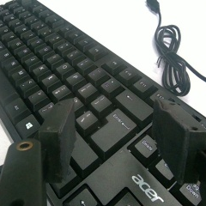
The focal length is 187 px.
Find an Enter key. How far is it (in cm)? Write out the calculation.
Pixel: (118, 124)
Endpoints: (95, 147), (128, 118)
Size in pixels = sqrt((128 - 95)^2 + (147 - 118)^2) = 44 px
True size: about 3.4 cm
Distance from the camera = focal length * true size / size in pixels = 187 * 3.4 / 44 = 14.4 cm
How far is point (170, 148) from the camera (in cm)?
8.3
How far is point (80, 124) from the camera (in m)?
0.146
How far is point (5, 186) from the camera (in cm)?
5.2
